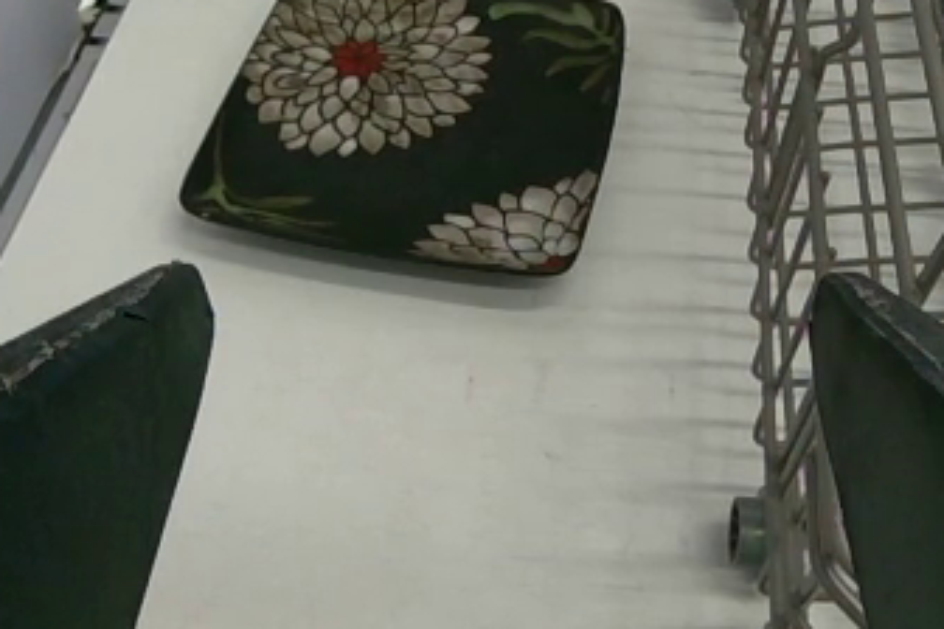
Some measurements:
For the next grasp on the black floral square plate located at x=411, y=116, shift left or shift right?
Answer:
left
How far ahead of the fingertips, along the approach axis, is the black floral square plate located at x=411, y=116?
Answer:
around 30.2 centimeters
